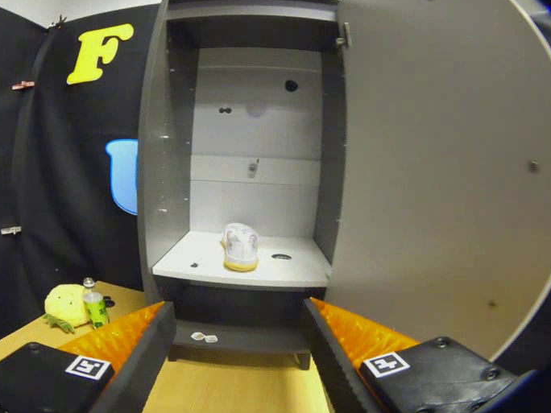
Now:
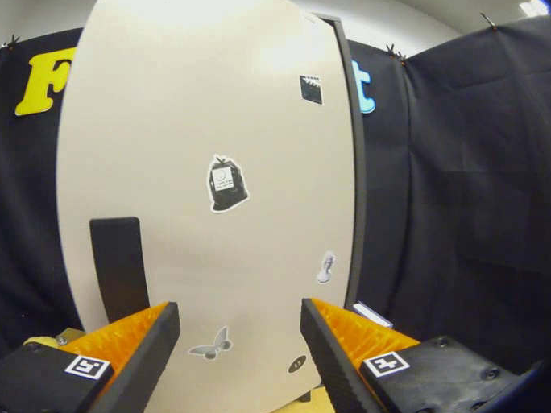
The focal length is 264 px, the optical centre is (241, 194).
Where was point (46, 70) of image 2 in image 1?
[95, 45]
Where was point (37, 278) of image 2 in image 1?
[78, 231]
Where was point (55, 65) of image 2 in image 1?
[103, 41]
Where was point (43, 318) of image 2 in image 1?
[77, 271]
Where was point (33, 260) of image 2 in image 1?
[76, 214]
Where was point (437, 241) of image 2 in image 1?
hidden
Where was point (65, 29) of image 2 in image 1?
[112, 9]
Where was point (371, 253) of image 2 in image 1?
hidden
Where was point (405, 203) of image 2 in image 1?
hidden
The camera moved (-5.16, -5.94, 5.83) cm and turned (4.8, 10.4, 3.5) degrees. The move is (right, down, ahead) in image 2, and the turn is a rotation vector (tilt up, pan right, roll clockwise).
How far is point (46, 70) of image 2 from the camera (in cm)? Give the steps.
Match in image 1: (95, 45)
Lens distortion: too large to triangulate
Estimated depth ≈ 63.5 cm
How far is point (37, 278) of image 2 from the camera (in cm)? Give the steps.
Match in image 1: (78, 231)
Lens distortion: too large to triangulate
Estimated depth ≈ 63.9 cm
